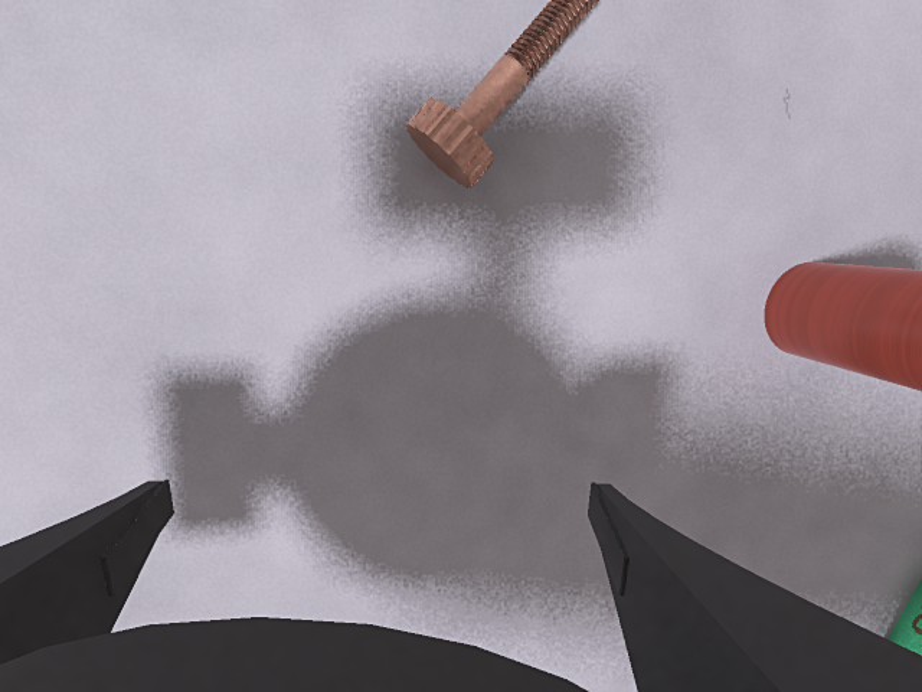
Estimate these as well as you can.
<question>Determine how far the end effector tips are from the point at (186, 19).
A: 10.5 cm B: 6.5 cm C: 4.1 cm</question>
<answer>A</answer>
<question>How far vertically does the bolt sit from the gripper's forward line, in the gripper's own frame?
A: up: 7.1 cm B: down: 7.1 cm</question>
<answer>A</answer>
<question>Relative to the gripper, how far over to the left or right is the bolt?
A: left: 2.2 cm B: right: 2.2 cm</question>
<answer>B</answer>
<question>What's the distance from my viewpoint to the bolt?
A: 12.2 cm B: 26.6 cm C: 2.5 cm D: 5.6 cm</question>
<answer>A</answer>
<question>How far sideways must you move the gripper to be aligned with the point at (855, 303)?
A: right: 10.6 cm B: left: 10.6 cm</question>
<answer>A</answer>
